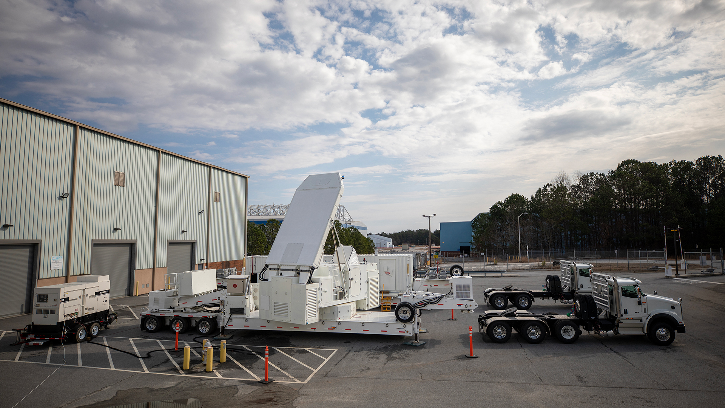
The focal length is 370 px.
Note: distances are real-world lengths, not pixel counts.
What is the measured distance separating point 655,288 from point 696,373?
782 inches

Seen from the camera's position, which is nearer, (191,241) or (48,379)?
(48,379)

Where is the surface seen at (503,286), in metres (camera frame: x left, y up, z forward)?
(-11.04, -6.47, 28.92)

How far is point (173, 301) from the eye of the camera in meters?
14.8

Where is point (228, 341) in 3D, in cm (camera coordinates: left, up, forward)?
(471, -483, 1302)

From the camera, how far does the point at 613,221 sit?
229 ft

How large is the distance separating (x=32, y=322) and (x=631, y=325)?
65.1ft

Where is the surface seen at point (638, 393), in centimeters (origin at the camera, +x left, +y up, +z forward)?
(-620, -424, 831)

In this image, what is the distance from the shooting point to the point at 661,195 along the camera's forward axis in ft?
208

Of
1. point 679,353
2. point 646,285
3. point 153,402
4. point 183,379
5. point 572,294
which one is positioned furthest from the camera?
point 646,285

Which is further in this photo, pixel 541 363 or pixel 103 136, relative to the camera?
pixel 103 136

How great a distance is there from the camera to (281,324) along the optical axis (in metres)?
12.8

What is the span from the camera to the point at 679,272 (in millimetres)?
37906

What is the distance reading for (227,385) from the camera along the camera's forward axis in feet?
29.2

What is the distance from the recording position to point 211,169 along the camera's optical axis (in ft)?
109

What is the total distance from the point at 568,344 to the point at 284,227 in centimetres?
1042

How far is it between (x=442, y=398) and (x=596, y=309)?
7389 millimetres

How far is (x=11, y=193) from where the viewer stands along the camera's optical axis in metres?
18.4

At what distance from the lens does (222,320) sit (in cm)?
1338

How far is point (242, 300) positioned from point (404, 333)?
578 centimetres

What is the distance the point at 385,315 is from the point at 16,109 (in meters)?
20.8

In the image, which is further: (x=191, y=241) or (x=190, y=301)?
(x=191, y=241)

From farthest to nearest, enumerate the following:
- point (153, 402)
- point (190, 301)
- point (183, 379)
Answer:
point (190, 301), point (183, 379), point (153, 402)
